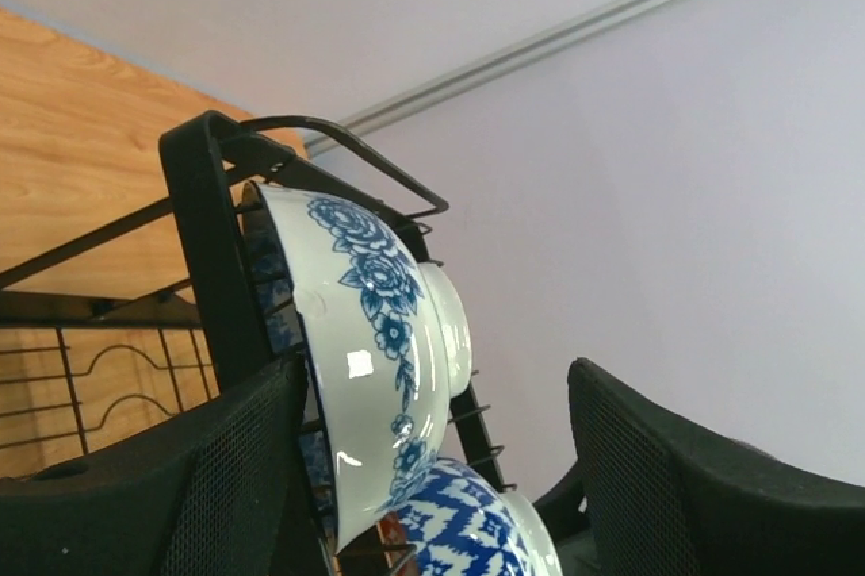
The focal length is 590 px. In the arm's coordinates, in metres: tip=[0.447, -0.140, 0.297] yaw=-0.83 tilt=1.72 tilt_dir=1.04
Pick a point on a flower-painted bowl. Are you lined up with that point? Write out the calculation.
Flower-painted bowl: at (352, 283)
Going straight down, the gripper lands at: (409, 370)
Offset right in the image ≈ -0.024 m
Offset up in the image ≈ 0.009 m
Image right, in the arm's axes = (cos(yaw), sin(yaw)) = (cos(-0.83), sin(-0.83)) = (0.675, -0.738)
Image up, in the arm's axes = (-sin(yaw), cos(yaw)) = (0.738, 0.675)
Move = offset right · image right + offset up · image up = -0.024 · (0.675, -0.738) + 0.009 · (0.738, 0.675) = (-0.010, 0.024) m
Goal = tip + move = (0.447, -0.140) + (-0.010, 0.024) = (0.437, -0.116) m
Distance to move = √((-0.010)² + 0.024²) = 0.026 m
Lined up (within 0.02 m)? 0.026 ≥ 0.02, so no
